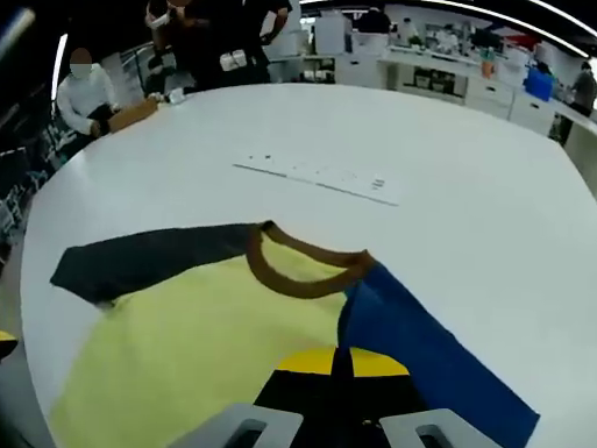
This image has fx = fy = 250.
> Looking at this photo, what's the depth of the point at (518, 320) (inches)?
6 inches
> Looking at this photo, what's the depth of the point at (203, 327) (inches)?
8 inches
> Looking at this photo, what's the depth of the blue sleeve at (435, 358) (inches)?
6 inches
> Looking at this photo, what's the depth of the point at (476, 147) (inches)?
16 inches
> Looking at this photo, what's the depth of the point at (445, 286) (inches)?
8 inches
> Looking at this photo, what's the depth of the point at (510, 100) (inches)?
48 inches
